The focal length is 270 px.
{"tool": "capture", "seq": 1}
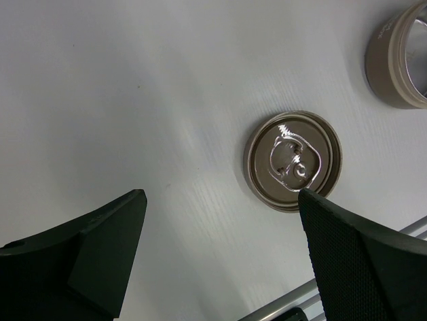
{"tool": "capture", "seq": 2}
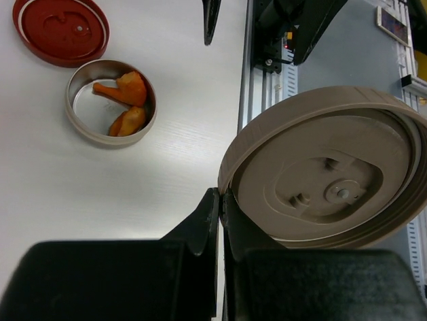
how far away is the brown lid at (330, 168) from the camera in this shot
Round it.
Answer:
about 6 inches
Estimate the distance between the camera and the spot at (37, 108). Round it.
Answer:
about 14 inches
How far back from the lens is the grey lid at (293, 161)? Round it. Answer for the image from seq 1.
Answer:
about 12 inches
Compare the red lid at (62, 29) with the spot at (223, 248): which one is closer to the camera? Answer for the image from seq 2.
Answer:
the spot at (223, 248)
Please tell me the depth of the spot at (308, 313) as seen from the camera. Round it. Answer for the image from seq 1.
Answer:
about 13 inches
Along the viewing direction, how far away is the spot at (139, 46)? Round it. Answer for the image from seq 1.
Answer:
about 10 inches
